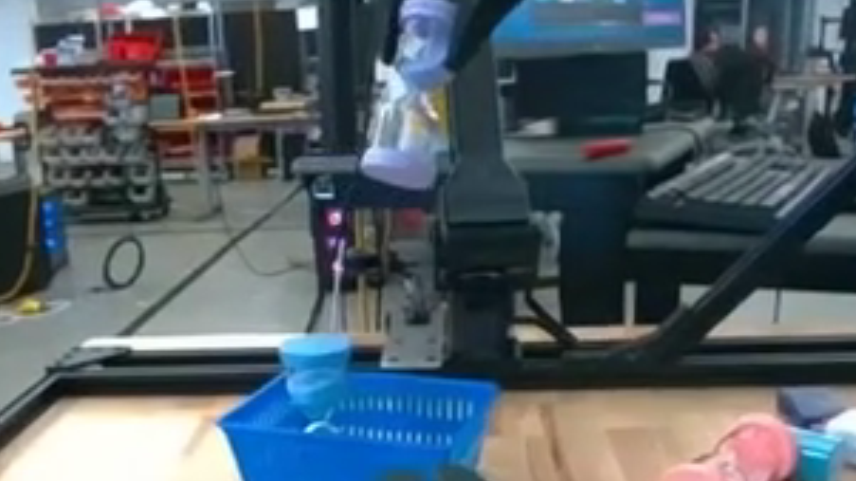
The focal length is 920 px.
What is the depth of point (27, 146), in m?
5.400
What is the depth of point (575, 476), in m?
0.594
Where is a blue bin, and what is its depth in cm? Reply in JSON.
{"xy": [396, 416], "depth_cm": 63.1}
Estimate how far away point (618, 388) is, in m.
0.738
